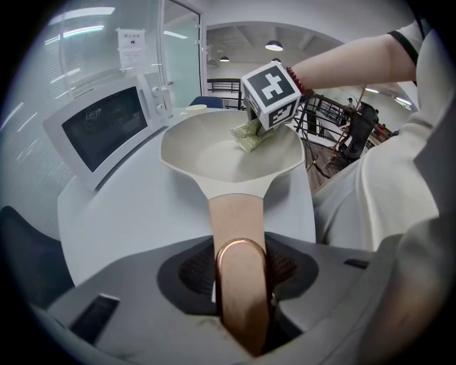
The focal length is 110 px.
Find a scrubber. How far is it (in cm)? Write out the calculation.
Position in the image: (251, 134)
Edge pixels: (245, 123), (260, 143)
Span in pixels = √((260 - 245)² + (143 - 123)²) = 25 px
Physical span ≈ 7.1 cm
Distance = focal length · physical span / span in pixels = 110 · 7.1 / 25 = 31.2 cm
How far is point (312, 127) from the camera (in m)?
2.40
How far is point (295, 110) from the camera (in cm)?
14.3
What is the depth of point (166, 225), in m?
0.17
